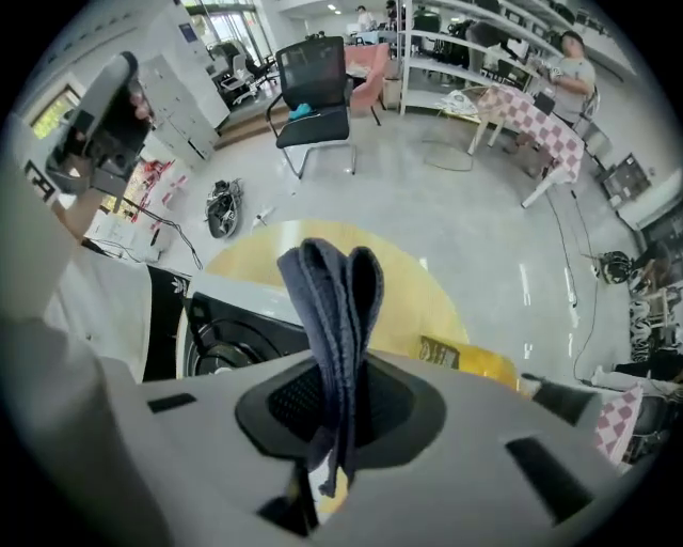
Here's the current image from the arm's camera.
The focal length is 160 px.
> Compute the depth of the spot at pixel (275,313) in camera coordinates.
That's 15.7 centimeters.
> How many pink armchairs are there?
One
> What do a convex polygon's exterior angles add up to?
Taking one at each vertex, they add up to 360 degrees.
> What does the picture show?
A gripper holds a folded dark cloth above a round yellow tabletop in a bright indoor workspace.
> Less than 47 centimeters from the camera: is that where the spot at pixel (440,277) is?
no
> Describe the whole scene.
A fisheye view shows a gripper with a folded dark cloth over a round yellow table, with a black stove-like appliance and a yellow packet nearby. Beyond it is a shiny grey floor with a black mesh chair, a pink armchair, white shelves and a table with a checked cover. A few people are in the background, and cables lie on the floor.
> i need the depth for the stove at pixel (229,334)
That's 15.9 centimeters.
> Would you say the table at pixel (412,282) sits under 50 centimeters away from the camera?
yes
